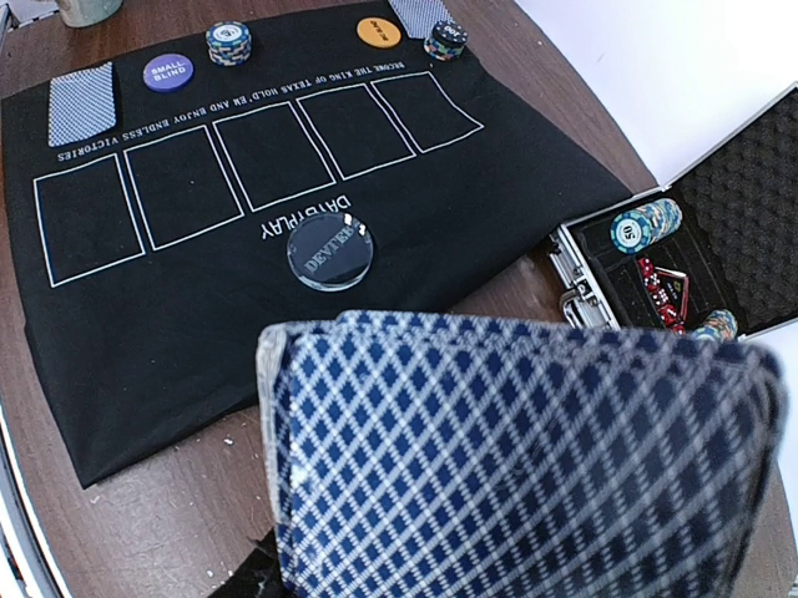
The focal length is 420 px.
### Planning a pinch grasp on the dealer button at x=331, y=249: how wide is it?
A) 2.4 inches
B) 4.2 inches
A

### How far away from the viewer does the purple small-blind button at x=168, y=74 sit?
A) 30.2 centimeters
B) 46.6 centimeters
A

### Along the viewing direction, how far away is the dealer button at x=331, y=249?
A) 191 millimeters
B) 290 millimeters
B

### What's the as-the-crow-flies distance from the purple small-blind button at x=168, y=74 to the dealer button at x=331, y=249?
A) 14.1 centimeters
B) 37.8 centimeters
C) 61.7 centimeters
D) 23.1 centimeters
D

